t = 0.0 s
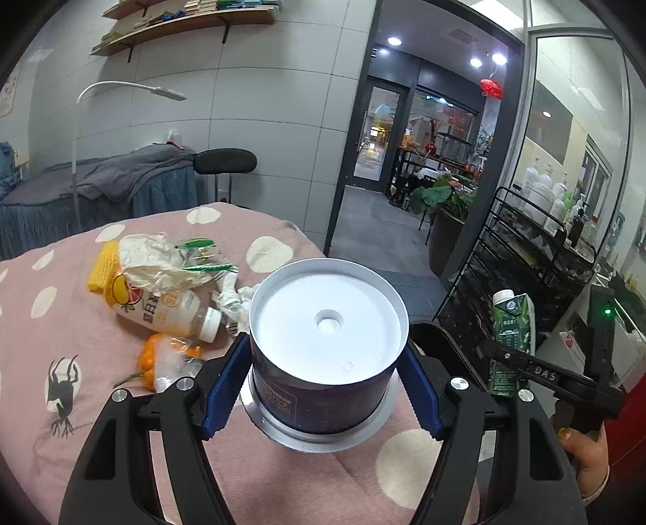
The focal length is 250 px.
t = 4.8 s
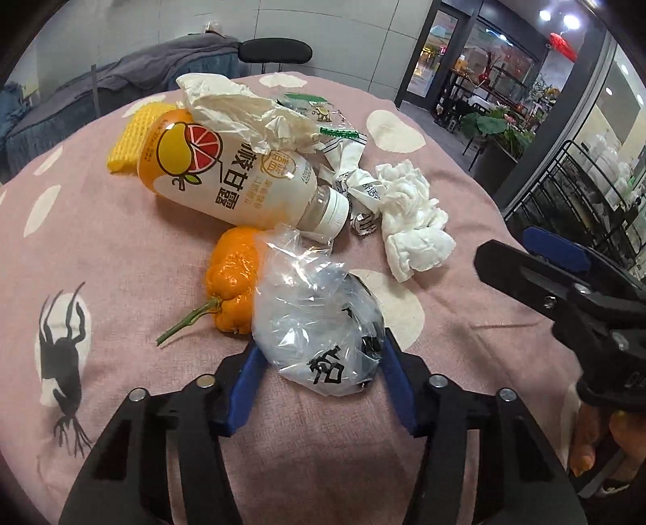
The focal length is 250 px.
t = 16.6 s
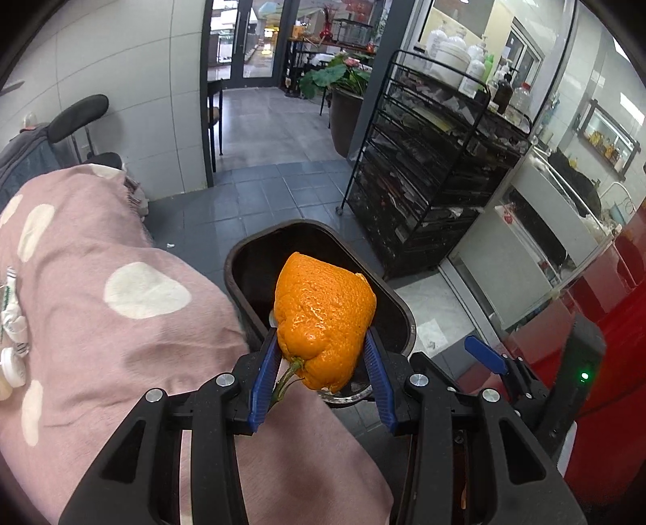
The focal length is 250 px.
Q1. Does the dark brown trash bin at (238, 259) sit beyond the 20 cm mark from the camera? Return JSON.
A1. {"estimate": true}

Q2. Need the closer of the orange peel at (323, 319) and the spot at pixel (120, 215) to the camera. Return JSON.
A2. {"estimate": "orange peel at (323, 319)"}

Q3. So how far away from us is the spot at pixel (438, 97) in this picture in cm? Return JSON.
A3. {"estimate_cm": 56.6}

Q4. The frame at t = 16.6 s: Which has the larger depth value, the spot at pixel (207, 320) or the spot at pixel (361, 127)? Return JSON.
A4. {"estimate": "spot at pixel (361, 127)"}

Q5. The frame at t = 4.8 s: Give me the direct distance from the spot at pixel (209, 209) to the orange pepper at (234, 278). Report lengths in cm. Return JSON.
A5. {"estimate_cm": 5.1}

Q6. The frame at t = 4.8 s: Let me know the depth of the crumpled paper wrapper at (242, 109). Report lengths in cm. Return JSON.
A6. {"estimate_cm": 9.7}

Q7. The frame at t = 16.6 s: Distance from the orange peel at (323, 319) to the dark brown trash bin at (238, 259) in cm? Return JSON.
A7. {"estimate_cm": 31.2}

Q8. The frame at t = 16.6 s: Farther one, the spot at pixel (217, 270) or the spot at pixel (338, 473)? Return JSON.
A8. {"estimate": "spot at pixel (217, 270)"}

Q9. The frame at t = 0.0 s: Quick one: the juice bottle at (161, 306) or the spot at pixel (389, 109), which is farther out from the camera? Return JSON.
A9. {"estimate": "spot at pixel (389, 109)"}

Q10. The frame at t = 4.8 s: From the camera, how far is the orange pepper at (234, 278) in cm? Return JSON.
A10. {"estimate_cm": 11.4}

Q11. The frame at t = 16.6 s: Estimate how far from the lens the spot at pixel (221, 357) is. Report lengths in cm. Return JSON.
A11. {"estimate_cm": 14.5}

